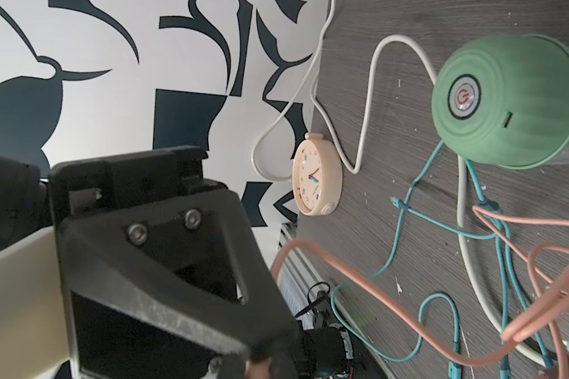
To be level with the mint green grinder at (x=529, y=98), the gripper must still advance 17 cm.
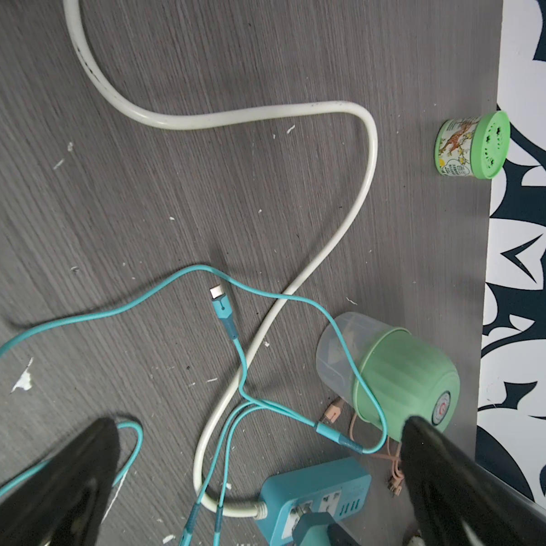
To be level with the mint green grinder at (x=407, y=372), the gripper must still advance 12 cm.
